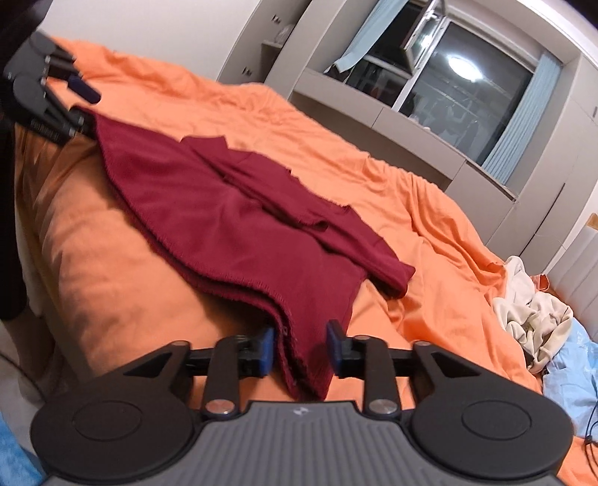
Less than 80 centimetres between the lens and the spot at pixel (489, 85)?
no

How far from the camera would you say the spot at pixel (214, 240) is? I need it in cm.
20.9 centimetres

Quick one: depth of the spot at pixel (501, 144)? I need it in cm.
171.3 centimetres

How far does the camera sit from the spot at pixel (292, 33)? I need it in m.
1.681 metres

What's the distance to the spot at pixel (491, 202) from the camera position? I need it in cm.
155.0 centimetres

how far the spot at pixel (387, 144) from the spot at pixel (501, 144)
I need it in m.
1.043 metres

